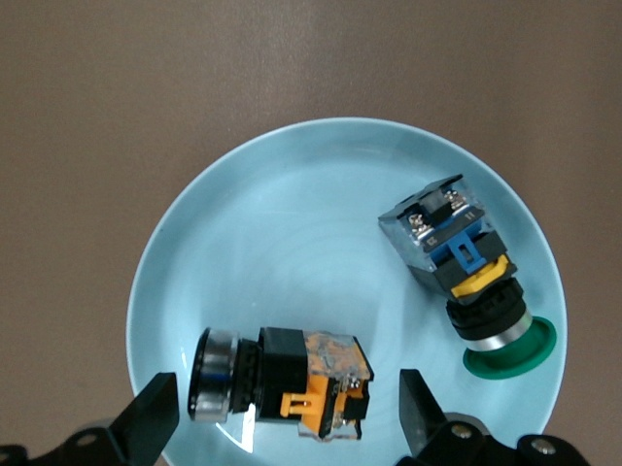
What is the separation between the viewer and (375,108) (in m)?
0.172

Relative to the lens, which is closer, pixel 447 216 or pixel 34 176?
pixel 447 216

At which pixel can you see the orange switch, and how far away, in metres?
[281, 382], 0.134 metres

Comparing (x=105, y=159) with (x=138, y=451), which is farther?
(x=105, y=159)

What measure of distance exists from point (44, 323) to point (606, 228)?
0.268m

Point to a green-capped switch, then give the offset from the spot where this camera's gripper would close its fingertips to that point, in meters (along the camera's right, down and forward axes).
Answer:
(466,272), offset (0.066, -0.049, -0.028)

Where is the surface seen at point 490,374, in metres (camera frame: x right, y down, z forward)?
(0.070, 0.054, 0.148)

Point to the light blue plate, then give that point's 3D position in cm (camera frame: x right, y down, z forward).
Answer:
[291,222], at (-1.0, -0.7, 17.1)

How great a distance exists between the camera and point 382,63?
170 mm

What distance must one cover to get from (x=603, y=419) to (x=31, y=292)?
10.95 inches

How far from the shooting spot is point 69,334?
17.7 cm

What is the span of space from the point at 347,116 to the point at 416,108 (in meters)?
0.032

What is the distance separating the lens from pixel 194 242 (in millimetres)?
169

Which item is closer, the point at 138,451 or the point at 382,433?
the point at 138,451

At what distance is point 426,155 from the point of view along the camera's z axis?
15.8cm

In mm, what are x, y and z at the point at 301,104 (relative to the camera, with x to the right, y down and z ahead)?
(-6, -61, 171)

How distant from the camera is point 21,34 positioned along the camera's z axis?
0.169m

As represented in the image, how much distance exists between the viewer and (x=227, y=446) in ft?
0.575

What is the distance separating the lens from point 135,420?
0.116m

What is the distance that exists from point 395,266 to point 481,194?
48mm
